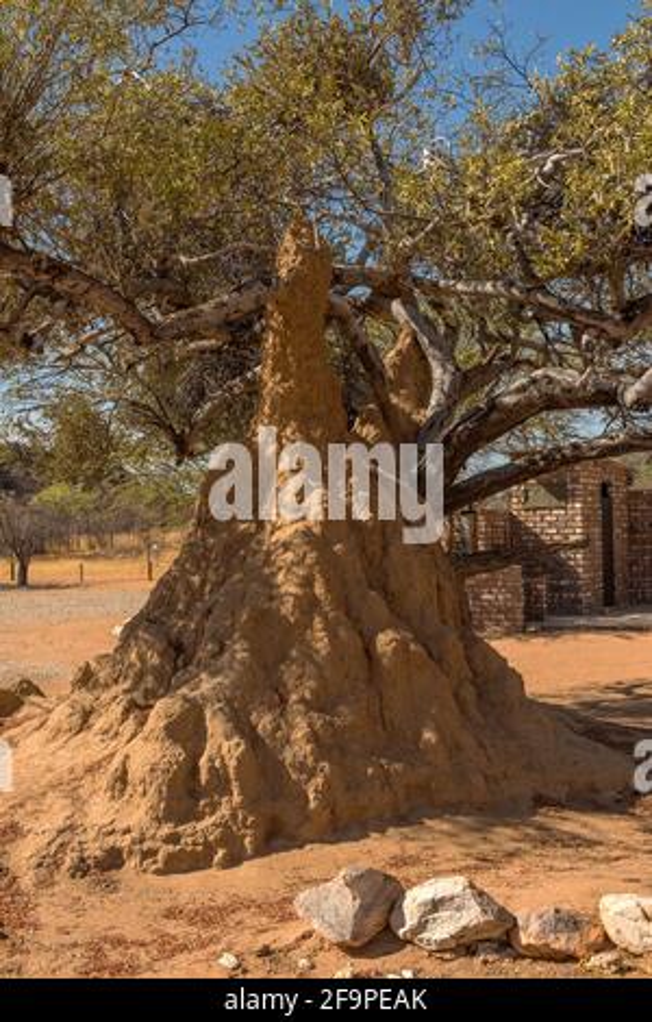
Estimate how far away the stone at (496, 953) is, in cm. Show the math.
Opposite edges: (474, 956), (513, 952)
Real size ≈ 14.8 cm
Size in pixels = √((513 − 474)² + (956 − 952)²) = 39 px
Focal length ≈ 1050 px
Depth = focal length × real size / size in pixels = 1050 × 14.8 / 39 = 398.5 cm
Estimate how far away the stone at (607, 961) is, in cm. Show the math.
Opposite edges: (583, 961), (631, 967)
Real size ≈ 17.3 cm
Size in pixels = √((631 − 583)² + (967 − 961)²) = 48 px
Depth = focal length × real size / size in pixels = 1050 × 17.3 / 48 = 378.4 cm
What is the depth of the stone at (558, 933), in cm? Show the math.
Opposite edges: (510, 936), (606, 936)
Real size ≈ 35.4 cm
Size in pixels = 606 − 510 = 96 px
Depth = focal length × real size / size in pixels = 1050 × 35.4 / 96 = 387.2 cm
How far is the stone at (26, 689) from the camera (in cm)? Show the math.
Opposite edges: (11, 688), (41, 688)
Real size ≈ 23.6 cm
Size in pixels = 41 − 11 = 30 px
Depth = focal length × real size / size in pixels = 1050 × 23.6 / 30 = 826.0 cm
